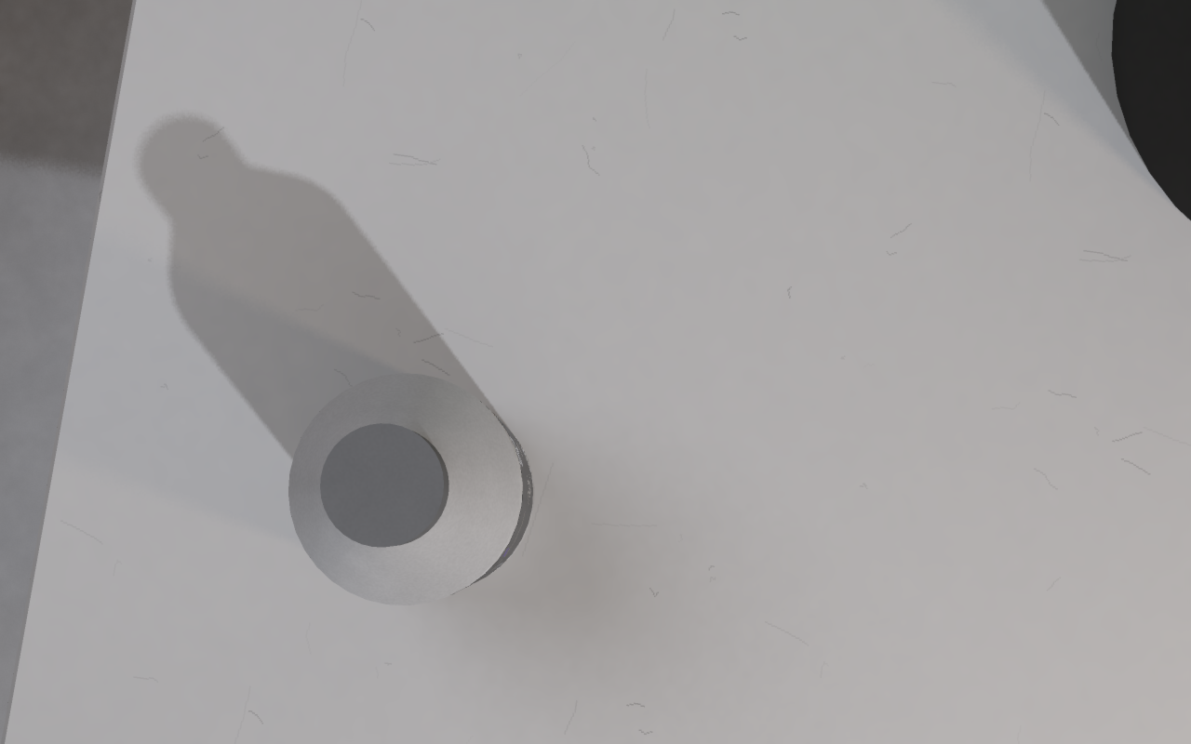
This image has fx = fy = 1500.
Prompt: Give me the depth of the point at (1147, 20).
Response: About 47.9 cm

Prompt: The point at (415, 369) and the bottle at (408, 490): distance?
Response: About 14.6 cm

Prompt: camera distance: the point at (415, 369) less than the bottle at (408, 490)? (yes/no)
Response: No

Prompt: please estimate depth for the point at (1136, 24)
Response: About 49.0 cm

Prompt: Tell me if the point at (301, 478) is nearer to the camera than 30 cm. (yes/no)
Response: No

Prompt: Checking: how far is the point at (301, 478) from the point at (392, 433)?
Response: About 4.7 cm

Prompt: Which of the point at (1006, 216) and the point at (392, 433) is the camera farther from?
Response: The point at (1006, 216)

